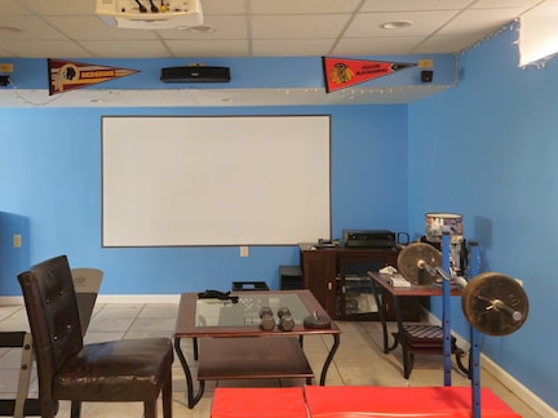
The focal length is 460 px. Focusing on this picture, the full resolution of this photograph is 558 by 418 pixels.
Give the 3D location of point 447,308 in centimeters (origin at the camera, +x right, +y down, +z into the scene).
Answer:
(86, 51, 251)

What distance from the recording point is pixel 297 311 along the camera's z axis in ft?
11.1

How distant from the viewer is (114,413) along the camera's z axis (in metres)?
2.99

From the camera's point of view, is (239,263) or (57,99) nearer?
(57,99)

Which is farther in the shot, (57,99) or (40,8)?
(57,99)

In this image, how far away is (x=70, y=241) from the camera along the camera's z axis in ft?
17.5

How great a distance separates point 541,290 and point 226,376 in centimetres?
207

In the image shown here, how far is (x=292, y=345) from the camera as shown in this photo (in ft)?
11.9

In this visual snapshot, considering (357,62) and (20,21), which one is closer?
(20,21)

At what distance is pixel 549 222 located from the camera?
3.01 m

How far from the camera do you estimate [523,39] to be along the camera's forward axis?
10.5 feet

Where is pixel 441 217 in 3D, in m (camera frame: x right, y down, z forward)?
(1.26, 0.06, 3.78)

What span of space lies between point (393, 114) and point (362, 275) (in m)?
1.97

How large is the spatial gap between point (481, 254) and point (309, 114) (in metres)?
2.55

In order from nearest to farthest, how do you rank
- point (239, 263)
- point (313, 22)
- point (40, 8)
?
point (40, 8) → point (313, 22) → point (239, 263)

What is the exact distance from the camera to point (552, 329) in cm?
302

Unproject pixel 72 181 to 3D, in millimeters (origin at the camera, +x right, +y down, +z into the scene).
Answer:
(-2481, -331, 5278)

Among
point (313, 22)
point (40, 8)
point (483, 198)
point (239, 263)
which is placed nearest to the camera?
point (40, 8)

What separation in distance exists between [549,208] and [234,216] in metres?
3.33

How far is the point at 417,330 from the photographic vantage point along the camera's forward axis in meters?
3.96

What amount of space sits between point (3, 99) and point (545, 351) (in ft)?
17.0

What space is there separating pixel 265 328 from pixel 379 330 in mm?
2147

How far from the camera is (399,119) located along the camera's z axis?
561 centimetres
